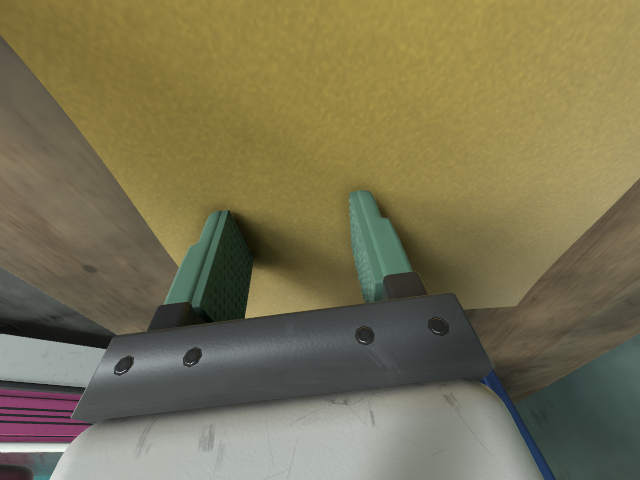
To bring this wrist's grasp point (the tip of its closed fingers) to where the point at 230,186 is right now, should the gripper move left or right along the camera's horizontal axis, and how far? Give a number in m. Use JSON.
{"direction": "left", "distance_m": 0.027}

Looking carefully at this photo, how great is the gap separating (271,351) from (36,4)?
0.111 m

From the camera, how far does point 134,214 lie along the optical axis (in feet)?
0.388

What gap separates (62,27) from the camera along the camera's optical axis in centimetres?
7.0

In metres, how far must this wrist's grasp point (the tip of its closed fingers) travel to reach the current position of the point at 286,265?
0.031

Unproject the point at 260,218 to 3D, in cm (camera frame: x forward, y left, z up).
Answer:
(12.5, 3.0, 1.1)

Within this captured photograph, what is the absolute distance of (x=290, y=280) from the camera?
16.3 cm

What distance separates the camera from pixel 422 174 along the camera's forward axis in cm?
11.3

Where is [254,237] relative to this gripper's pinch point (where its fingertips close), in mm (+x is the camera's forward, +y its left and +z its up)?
(3, 23, -4)

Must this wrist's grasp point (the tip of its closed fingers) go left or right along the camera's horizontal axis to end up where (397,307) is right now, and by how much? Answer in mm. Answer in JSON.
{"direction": "right", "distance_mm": 32}

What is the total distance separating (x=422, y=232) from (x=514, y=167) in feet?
0.164

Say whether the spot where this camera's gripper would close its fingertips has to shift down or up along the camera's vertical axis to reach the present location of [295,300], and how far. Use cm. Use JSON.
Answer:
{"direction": "down", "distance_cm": 4.9}

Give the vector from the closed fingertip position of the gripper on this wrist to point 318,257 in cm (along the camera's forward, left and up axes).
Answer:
(1.8, -1.1, -1.6)

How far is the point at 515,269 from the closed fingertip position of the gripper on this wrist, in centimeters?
15.5

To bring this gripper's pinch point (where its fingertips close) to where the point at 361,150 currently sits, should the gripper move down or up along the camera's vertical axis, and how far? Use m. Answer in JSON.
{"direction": "up", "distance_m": 0.032}

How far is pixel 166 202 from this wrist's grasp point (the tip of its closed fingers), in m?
0.061

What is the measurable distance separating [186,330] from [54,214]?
10.5 cm

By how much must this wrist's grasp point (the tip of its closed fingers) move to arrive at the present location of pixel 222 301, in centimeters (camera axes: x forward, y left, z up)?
(-3.3, 2.6, -3.0)

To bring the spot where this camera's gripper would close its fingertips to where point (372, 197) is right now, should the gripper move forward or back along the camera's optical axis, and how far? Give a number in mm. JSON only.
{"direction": "back", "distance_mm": 20}

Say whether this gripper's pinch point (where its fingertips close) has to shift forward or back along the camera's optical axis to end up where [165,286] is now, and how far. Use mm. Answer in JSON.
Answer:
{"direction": "forward", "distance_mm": 28}
